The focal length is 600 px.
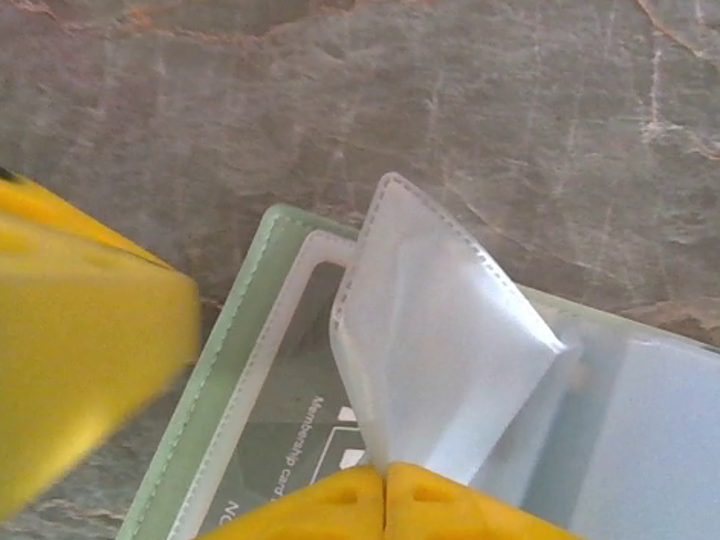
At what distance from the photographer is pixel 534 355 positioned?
0.116 metres

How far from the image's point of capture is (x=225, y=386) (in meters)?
0.147

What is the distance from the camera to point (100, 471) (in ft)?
0.499

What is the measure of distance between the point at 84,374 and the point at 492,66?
11.4 centimetres

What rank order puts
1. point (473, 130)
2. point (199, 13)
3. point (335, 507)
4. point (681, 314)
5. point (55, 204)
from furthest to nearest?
point (199, 13)
point (473, 130)
point (681, 314)
point (55, 204)
point (335, 507)

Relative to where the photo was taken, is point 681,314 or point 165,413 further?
point 165,413

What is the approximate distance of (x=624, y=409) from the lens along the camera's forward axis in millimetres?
110

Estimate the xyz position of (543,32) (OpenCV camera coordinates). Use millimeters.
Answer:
(45, -57, 142)

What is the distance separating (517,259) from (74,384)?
0.302 feet

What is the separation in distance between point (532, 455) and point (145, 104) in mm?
140

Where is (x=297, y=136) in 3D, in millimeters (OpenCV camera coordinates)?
(-16, -35, 157)

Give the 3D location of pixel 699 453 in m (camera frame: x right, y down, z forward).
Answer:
(0.061, 0.033, 0.104)

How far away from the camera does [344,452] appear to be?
13.4 centimetres

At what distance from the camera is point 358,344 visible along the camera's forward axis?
98 mm

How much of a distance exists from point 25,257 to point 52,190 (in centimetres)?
11.8

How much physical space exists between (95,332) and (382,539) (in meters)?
0.043

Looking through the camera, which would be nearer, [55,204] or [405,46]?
[55,204]

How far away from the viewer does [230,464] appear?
0.142 metres

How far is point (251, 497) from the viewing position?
138mm

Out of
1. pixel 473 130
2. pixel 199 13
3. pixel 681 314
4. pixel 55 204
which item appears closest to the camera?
pixel 55 204

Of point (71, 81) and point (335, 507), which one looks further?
point (71, 81)

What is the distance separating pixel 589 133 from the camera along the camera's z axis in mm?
133

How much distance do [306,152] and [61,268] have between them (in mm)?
89
